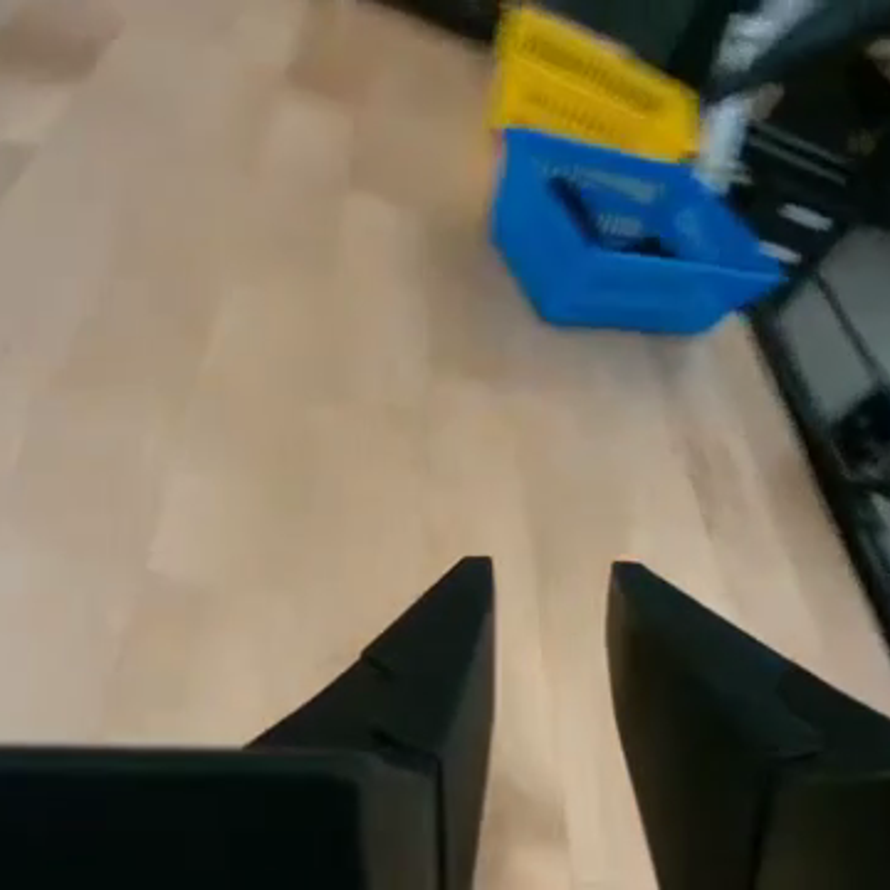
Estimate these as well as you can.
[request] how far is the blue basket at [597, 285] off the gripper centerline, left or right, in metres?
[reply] 0.053 to the right
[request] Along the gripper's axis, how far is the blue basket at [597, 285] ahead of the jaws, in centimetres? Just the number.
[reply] 31.2
